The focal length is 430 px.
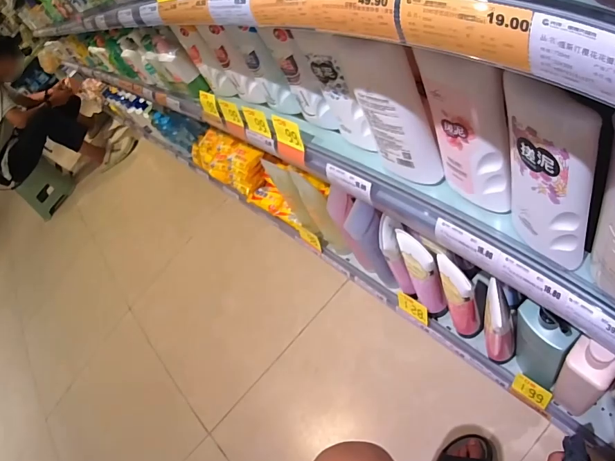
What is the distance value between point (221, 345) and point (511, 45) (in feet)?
3.54

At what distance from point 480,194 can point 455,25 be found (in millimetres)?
260

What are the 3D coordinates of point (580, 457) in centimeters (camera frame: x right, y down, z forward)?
(29.9, 23.7, 34.5)

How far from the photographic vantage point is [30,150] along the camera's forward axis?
192.4cm

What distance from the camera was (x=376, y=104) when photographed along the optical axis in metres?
0.45

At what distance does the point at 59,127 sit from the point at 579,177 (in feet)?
7.63

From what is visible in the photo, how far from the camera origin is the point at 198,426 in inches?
40.13

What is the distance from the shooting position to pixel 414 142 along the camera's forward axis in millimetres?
466

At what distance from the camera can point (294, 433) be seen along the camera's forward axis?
3.018 feet

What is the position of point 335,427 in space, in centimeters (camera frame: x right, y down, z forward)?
(6.1, 44.4, 89.4)

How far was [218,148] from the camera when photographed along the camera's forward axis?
1.20 meters

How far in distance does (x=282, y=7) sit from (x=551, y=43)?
0.768 ft

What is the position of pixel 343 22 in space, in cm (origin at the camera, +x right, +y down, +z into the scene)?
(2.5, -15.8, 29.5)

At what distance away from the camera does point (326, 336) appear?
1.01 metres

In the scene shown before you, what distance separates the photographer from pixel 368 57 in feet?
1.35

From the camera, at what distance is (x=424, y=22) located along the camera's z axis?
0.780 ft
